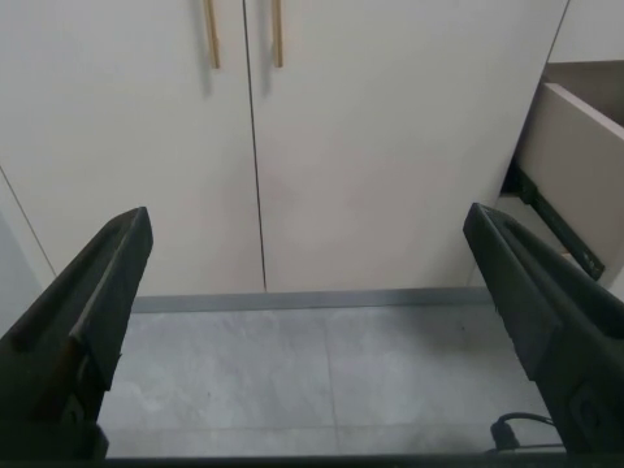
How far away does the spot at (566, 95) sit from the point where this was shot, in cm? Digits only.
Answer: 61.7
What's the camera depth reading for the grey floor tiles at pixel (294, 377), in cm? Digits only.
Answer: 87.0
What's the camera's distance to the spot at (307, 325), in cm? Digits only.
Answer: 96.8
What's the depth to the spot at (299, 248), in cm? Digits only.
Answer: 81.7
